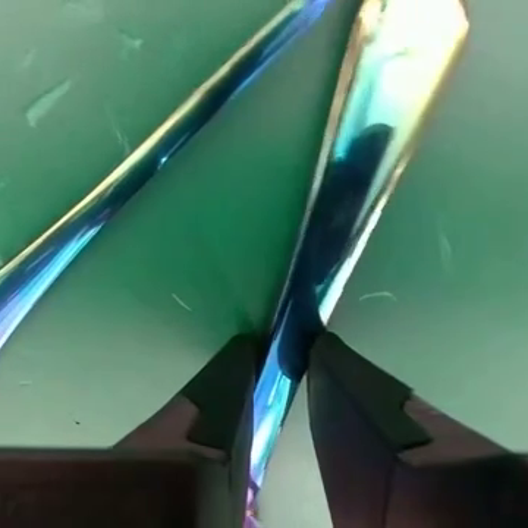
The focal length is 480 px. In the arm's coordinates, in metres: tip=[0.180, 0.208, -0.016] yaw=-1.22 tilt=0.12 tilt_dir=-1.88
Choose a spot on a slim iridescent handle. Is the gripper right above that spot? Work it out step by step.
Slim iridescent handle: at (349, 191)
Spot straight below the gripper: (278, 347)
Gap right in the picture ~ 0.008 m
Gap up in the picture ~ 0.040 m
Picture right, in the arm's axes = (cos(yaw), sin(yaw)) = (cos(-1.22), sin(-1.22)) = (0.344, -0.939)
Picture up, in the arm's axes = (-sin(yaw), cos(yaw)) = (0.939, 0.344)
Move = gap right * picture right + gap up * picture up = 0.008 * (0.344, -0.939) + 0.040 * (0.939, 0.344) = (0.040, 0.006) m
Target = tip + move = (0.180, 0.208) + (0.040, 0.006) = (0.220, 0.214) m
Distance to move = sqrt(0.040**2 + 0.006**2) = 0.040 m
Lined up (within 0.02 m)? 0.040 >= 0.02, so no
